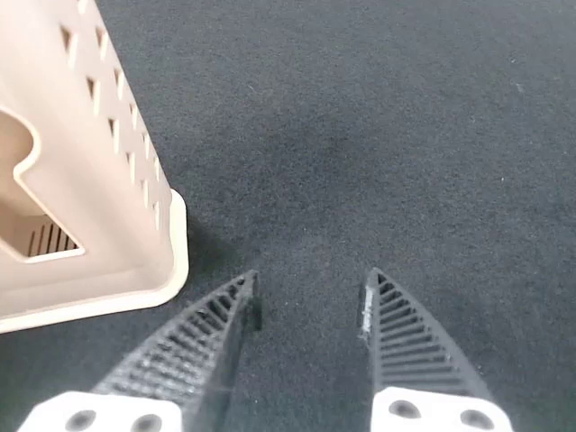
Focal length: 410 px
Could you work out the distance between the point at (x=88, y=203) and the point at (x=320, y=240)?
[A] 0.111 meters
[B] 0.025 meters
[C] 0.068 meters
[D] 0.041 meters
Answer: A
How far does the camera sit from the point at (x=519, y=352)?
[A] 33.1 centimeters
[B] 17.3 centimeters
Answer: B
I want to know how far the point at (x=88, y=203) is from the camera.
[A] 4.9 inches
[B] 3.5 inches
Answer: A
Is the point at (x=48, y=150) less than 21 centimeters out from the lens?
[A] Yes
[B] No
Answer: A
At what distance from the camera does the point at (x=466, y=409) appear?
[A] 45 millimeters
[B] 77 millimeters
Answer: B
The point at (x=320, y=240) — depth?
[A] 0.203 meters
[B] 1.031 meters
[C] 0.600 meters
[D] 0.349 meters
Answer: A
